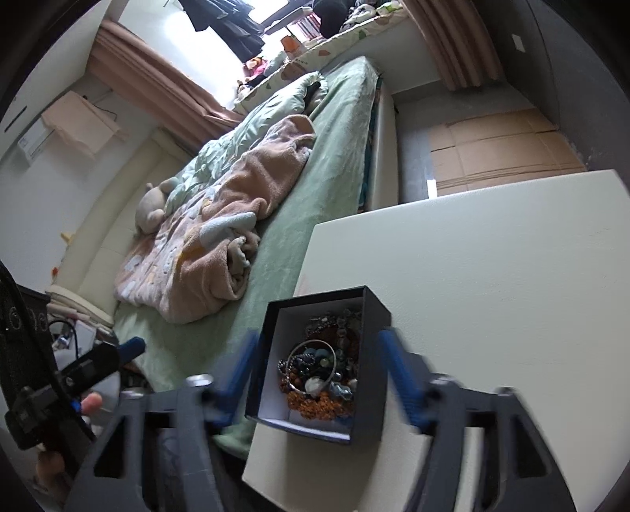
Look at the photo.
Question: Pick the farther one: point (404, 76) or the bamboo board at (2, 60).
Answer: No bamboo board visible.

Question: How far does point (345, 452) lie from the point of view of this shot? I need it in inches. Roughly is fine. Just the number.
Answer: 6

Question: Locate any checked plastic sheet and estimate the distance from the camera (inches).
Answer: Not visible.

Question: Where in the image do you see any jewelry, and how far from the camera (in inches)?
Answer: (321, 370), 8 in

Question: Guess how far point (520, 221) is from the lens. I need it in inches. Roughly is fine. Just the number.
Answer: 7

